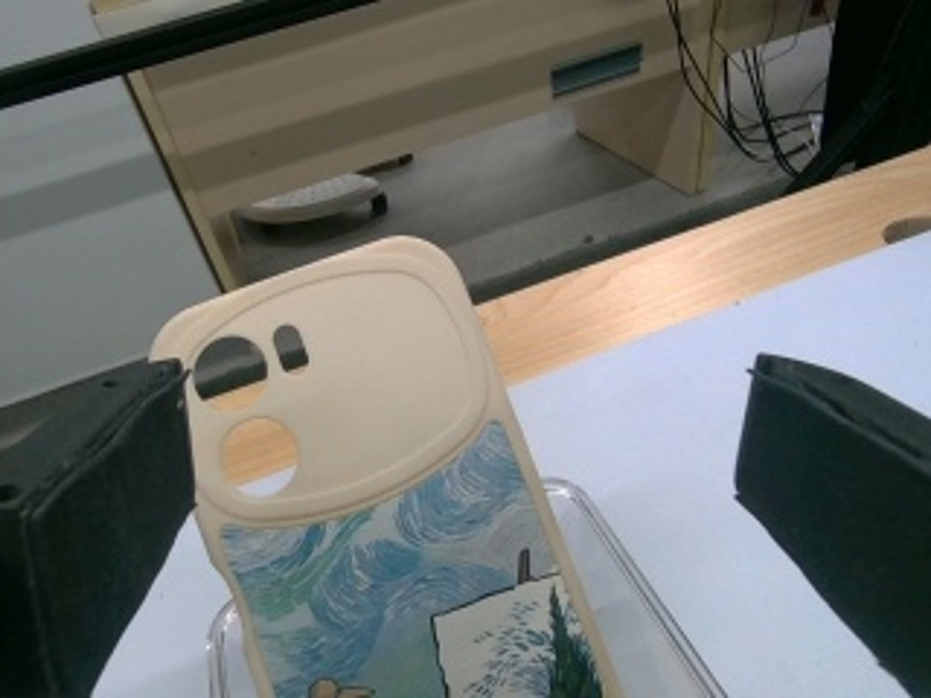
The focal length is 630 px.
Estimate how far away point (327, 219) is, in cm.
194.0
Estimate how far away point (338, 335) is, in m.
0.156
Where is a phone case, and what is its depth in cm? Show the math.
Position in the image: (397, 568)
Endpoints: (216, 567), (526, 457)
Span in pixels = √((526 - 216)² + (567 - 457)²) = 329 px
Physical span ≈ 7.9 cm
Depth = focal length × physical span / span in pixels = 630 × 7.9 / 329 = 15.1 cm
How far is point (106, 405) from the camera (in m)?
0.079
